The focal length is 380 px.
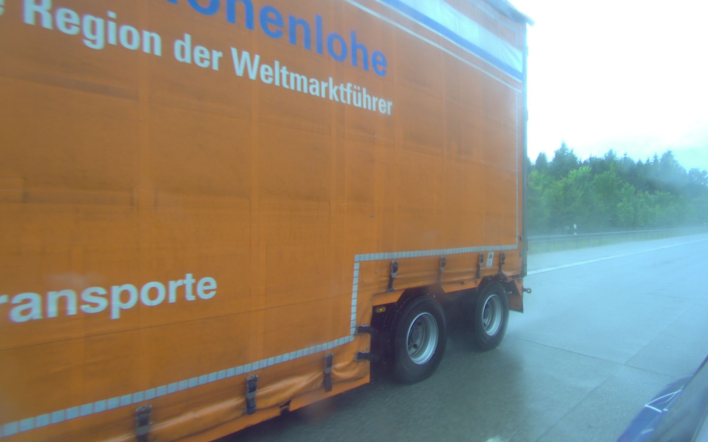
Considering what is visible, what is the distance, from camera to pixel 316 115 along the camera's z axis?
263cm

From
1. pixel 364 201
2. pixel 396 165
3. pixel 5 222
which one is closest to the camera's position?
pixel 5 222

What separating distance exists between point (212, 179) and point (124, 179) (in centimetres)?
44

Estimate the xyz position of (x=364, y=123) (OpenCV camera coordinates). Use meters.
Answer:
(0.08, -0.72, 2.90)

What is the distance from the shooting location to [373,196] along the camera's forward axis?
2.99 meters

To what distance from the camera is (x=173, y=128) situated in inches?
81.7

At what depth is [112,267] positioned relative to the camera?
1.87 m

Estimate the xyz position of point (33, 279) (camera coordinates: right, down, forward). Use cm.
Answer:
(-144, 25, 169)

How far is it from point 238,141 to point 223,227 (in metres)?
0.51

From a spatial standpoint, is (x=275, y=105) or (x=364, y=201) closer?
(x=275, y=105)

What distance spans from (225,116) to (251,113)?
0.17 metres

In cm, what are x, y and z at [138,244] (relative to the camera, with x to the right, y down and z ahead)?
(-111, 12, 195)

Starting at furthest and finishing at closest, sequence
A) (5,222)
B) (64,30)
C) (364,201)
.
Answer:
(364,201), (64,30), (5,222)

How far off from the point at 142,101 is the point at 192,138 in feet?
0.98

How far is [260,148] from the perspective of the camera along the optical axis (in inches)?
93.8

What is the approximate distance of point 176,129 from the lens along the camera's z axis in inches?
82.1

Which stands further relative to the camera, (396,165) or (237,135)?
(396,165)

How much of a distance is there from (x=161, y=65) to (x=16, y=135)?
2.38ft

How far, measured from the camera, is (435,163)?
348 cm

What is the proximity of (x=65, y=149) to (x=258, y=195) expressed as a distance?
3.26 feet

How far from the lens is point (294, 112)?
2.52 meters

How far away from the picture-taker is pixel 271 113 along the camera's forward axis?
7.91 ft
